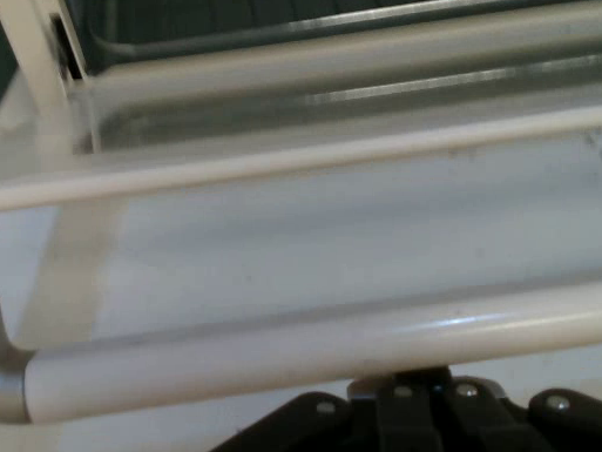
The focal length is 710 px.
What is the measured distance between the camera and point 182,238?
364mm

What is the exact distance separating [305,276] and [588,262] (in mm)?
131

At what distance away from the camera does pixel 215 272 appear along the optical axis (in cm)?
34.7

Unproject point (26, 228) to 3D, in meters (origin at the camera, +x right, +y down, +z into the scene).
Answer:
(-0.147, 0.001, 0.379)

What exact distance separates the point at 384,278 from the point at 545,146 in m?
0.126

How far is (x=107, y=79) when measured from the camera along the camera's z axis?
35.0 cm

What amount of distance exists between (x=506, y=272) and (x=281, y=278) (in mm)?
105

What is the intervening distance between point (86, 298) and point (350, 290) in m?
0.128

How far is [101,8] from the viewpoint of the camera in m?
0.390

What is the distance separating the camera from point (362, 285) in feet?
1.099

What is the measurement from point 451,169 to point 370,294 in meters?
0.093

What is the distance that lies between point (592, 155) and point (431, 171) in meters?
0.084

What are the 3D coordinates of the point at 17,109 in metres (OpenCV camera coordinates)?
(-0.164, -0.067, 0.411)

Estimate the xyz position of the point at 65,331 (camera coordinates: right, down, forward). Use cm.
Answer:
(-11.0, 4.9, 32.9)

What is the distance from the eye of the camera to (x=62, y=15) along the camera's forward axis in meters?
0.349

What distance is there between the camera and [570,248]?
342 millimetres

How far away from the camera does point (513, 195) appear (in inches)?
14.43

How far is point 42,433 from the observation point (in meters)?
0.298
